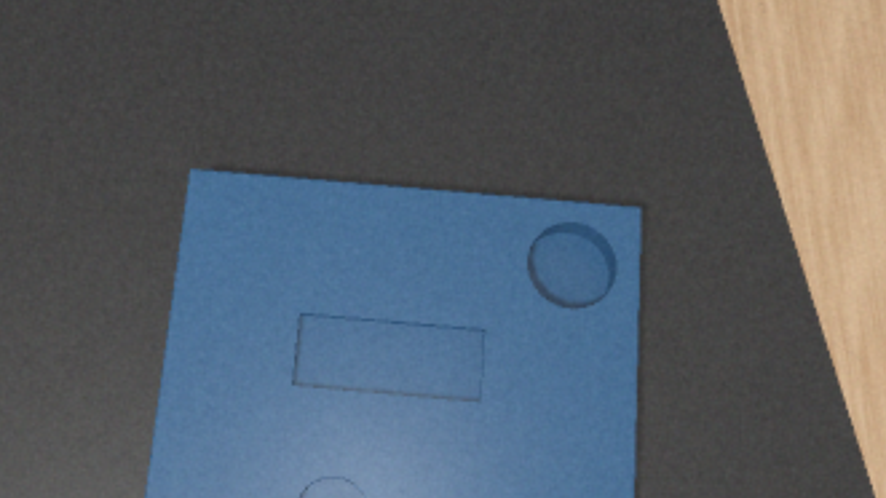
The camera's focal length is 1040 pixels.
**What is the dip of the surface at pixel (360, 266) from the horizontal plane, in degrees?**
~0°

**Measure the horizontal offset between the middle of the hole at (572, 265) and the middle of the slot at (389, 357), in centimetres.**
~5.5 centimeters

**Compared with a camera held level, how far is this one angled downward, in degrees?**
~73°

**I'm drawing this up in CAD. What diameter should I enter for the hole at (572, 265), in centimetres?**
~2.4 centimeters

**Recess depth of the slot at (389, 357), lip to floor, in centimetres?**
~0.3 centimeters

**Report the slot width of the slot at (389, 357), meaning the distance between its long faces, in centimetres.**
~2.0 centimeters

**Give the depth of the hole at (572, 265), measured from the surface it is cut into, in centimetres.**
~0.9 centimeters

